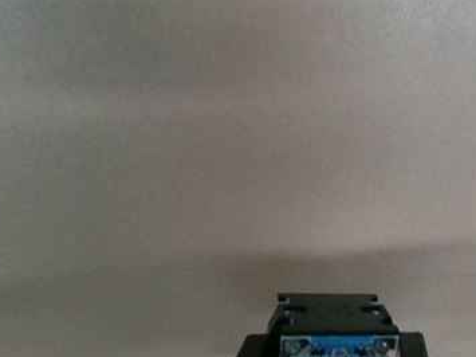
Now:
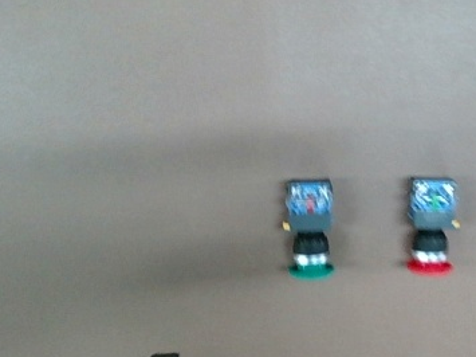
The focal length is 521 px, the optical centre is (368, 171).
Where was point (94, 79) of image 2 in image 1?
out of view
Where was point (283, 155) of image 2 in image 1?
[254, 221]
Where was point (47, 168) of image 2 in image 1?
out of view
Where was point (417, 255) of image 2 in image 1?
out of view
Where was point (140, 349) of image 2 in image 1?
out of view
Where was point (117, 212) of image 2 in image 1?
out of view
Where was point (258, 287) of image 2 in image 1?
out of view
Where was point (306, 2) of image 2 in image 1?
out of view
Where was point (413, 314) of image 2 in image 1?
out of view
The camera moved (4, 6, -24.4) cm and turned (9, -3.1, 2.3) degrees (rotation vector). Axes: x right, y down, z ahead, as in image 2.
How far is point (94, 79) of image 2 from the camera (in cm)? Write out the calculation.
Same point in image 1: out of view, so can't triangulate
Depth: about 40.1 cm
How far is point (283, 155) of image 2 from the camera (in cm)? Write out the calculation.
Same point in image 1: (254, 221)
Lens distortion: small
Corrected for the turn = (254, 221) rotated by (-9, 3.1, -2.3) degrees = (284, 309)
Shift in y = 309 - 155 = 154 px
Pixels from centre = 309 - 171 = 138 px
Depth = (focal length * move down - pixels from centre * move ahead) / shift = (521 * 6 - 138 * (-24.4)) / 154 = (3126 - (-3367.2)) / 154 = 6493.2 / 154 = 42.2 cm
